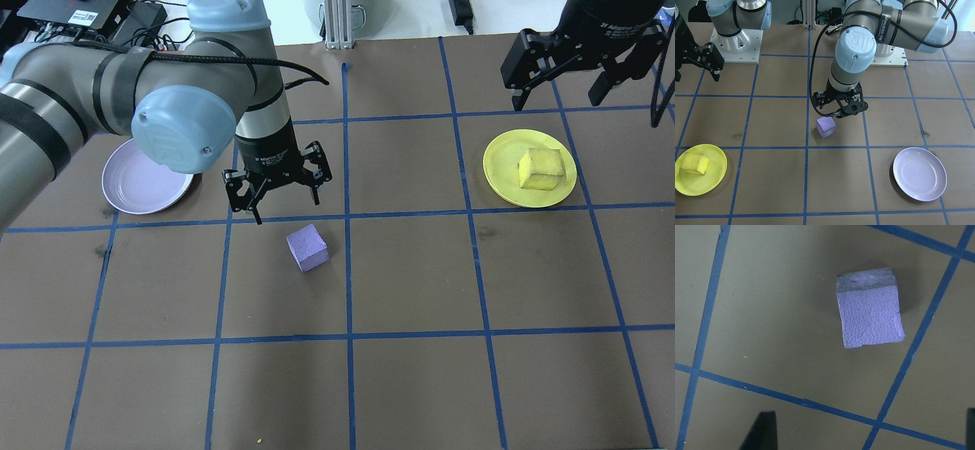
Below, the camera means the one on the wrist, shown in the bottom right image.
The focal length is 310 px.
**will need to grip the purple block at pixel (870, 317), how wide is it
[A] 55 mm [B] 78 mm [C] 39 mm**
[A]

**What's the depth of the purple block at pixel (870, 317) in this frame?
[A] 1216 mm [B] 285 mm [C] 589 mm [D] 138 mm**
[B]

